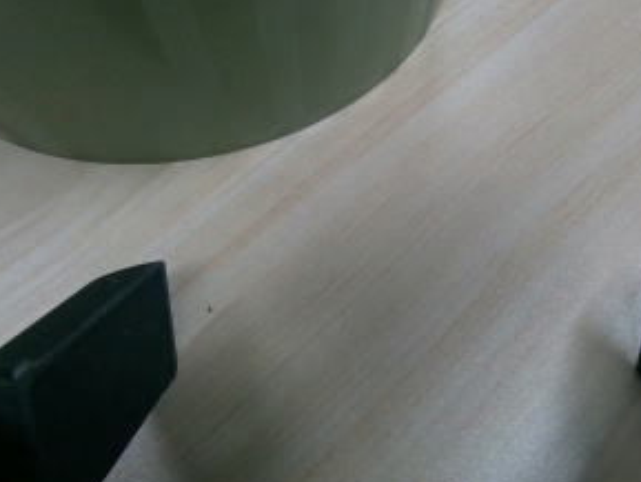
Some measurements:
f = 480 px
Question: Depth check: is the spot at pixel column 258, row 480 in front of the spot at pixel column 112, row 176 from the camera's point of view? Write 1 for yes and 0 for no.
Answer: 1

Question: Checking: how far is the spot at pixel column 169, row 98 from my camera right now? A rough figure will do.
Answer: 10 centimetres

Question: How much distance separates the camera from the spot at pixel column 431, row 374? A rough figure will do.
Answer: 9 centimetres

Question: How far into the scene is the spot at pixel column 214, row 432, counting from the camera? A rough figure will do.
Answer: 9 centimetres

